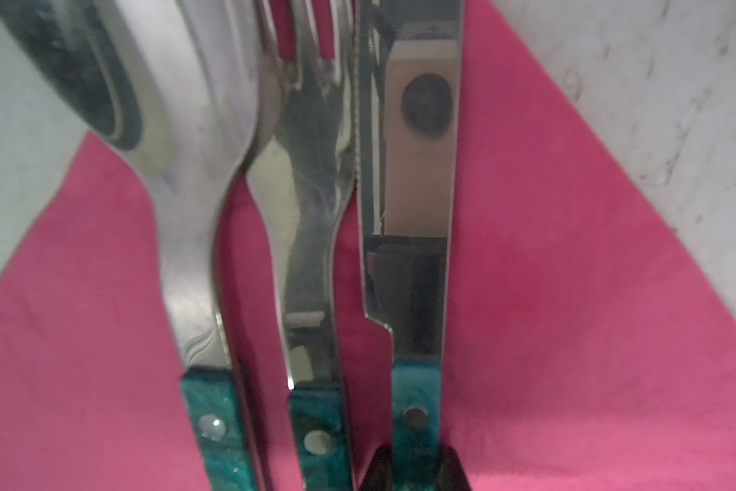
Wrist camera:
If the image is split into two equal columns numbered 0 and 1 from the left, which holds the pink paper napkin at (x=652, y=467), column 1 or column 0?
column 1

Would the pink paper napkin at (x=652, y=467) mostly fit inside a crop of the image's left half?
no

